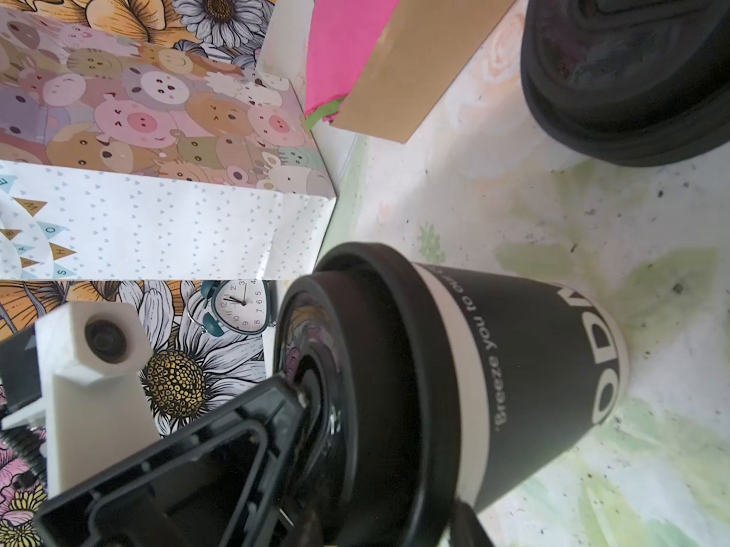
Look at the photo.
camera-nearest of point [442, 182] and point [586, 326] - Point [586, 326]
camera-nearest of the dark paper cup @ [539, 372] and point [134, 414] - The dark paper cup @ [539, 372]
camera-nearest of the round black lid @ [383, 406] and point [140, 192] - The round black lid @ [383, 406]
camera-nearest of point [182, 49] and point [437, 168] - Point [437, 168]
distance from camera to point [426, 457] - 77 millimetres
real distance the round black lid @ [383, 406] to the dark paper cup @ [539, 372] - 49 millimetres
